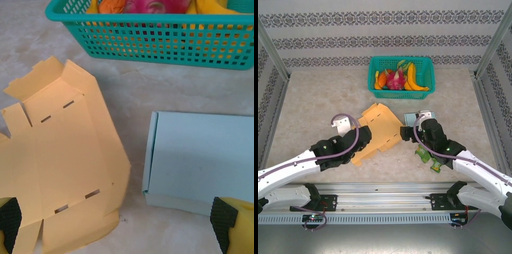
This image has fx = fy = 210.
Could you tell me how far apart the surface at x=222, y=148 and the surface at x=226, y=128 really are? (in cm) Leave out the unit.
2.5
In this picture, how far from the camera is the pale blue box at x=210, y=159? (in cm) Leave out the unit.
21.9
How far back from the lens is the surface at x=145, y=108? (in cm) Leave out the unit.
31.8
